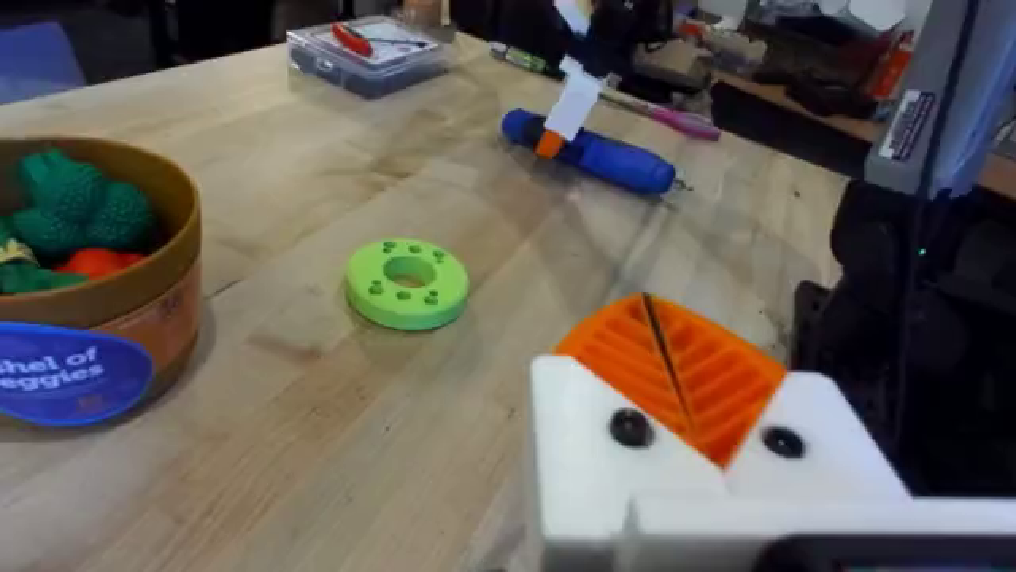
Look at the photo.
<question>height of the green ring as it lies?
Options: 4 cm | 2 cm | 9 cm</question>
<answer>2 cm</answer>
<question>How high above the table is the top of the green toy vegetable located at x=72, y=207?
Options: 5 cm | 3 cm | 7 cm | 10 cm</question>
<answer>10 cm</answer>
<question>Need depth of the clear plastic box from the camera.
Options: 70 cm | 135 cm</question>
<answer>70 cm</answer>
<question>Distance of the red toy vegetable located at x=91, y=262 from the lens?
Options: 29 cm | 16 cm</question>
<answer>29 cm</answer>
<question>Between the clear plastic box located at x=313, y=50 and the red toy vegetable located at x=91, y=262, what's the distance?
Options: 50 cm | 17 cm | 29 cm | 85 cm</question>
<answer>50 cm</answer>
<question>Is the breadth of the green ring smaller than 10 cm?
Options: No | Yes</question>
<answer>Yes</answer>
